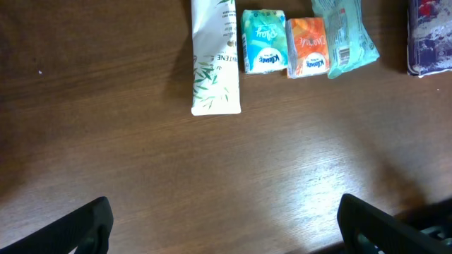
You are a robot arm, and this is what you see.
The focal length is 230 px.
Query: How far does the TCP still need to travel forward to reach the level of the teal packet at (352, 49)? Tell me briefly.
Result: Looks like 245 mm.
Query: How far does the TCP still need to travel forward to reach the level of the orange carton at (305, 29)? Tell me briefly.
Result: Looks like 251 mm.
Query: From the jaws, how far left or right is the teal packet at (352, 49)? Tell me briefly.
Result: 165 mm to the right, more or less.
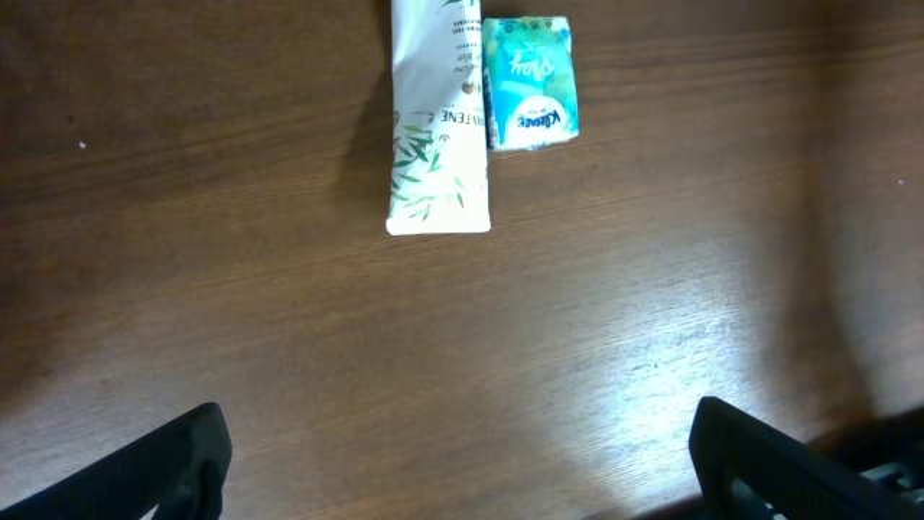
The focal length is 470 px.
Query: How far does the TCP still need to travel forward to reach the level of the white tube at (438, 143)? Tell me briefly.
Result: Looks like 194 mm.
Query: How far does the TCP still need to travel forward to reach the level of the teal tissue pack at (530, 94)? Tell me briefly.
Result: Looks like 228 mm.
Query: From the jaws, how far left or right is the white tube at (438, 143)? Tell me briefly.
Result: 14 mm to the left, more or less.
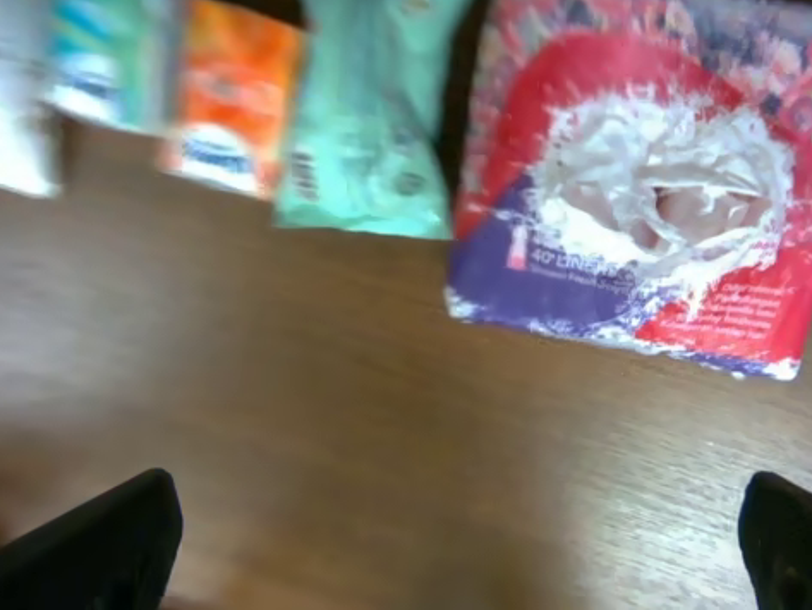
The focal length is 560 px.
Query: How far does the TCP still need to travel forward to reach the level of the mint-green packet at (115, 45)? Tell me briefly.
Result: Looks like 182 mm.
Query: How far does the TCP still need to travel forward to reach the level of the mint wipes pouch at (363, 186)? Tell me briefly.
Result: Looks like 148 mm.
Query: From the jaws, how far left or right is the mint wipes pouch at (363, 186)? Tell me briefly.
Result: 36 mm to the left, more or less.
